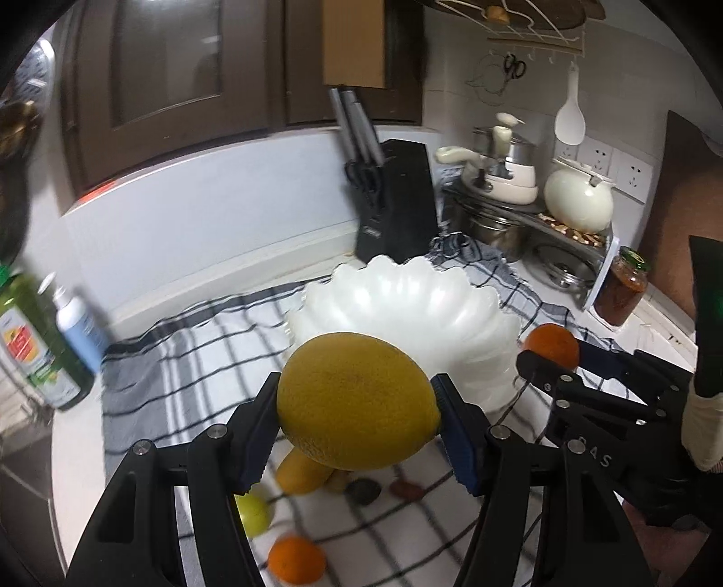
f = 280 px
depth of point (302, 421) About 8.8 centimeters from the camera.
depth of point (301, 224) About 49.5 centimeters from the camera.
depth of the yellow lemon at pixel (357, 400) About 8.7 centimeters from the camera.
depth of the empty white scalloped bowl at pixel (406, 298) About 41.5 centimeters from the camera.
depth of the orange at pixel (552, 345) About 15.0 centimeters from the camera.
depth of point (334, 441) About 8.5 centimeters from the camera.
